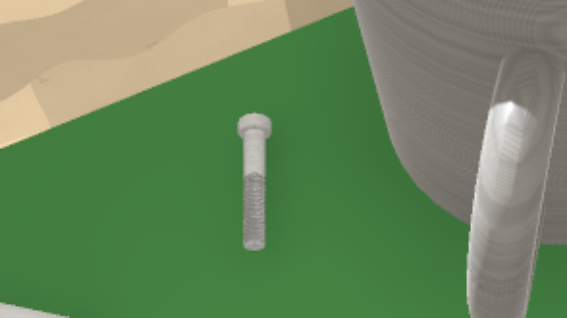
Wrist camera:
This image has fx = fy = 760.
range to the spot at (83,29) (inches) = 10.3
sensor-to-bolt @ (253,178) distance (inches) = 8.3
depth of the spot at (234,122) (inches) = 9.0
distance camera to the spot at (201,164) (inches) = 8.9
